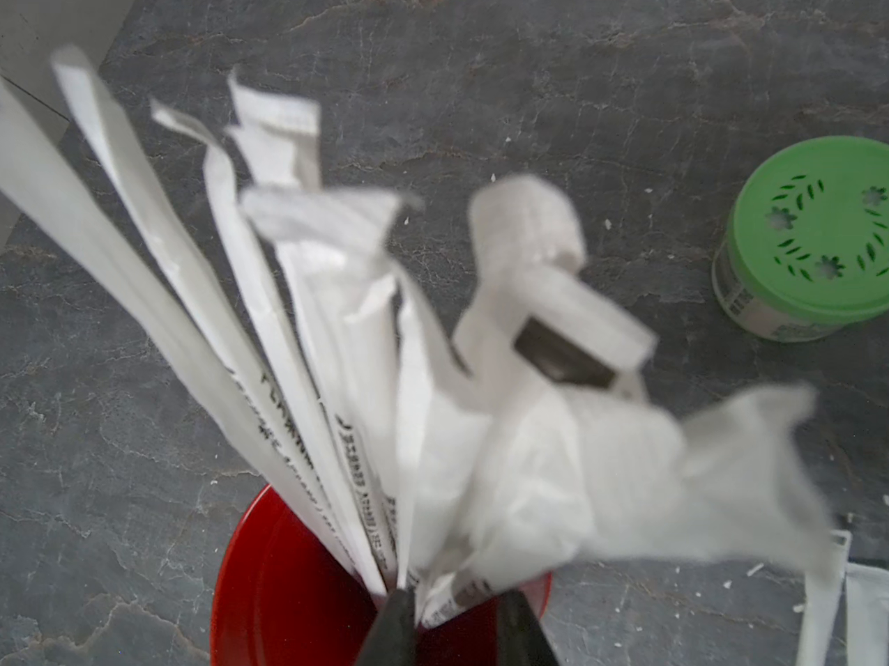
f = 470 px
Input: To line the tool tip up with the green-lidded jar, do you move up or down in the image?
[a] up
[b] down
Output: [a] up
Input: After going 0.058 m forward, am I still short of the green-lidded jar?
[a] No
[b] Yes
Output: [b] Yes
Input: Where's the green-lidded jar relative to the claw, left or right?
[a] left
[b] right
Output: [b] right
